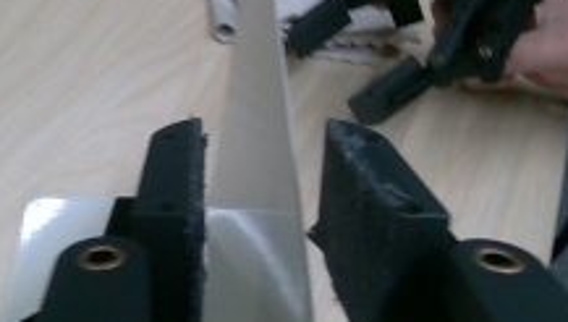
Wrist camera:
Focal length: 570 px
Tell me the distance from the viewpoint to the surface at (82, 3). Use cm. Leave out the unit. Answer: 37.7
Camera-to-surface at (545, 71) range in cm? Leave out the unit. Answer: 34.2
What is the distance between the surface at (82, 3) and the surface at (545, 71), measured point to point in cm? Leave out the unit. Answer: 29.6
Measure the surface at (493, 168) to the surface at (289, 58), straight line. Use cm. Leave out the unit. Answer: 14.7
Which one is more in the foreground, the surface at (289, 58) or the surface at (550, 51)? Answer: surface at (550, 51)
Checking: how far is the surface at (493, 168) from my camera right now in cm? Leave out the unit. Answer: 37.0
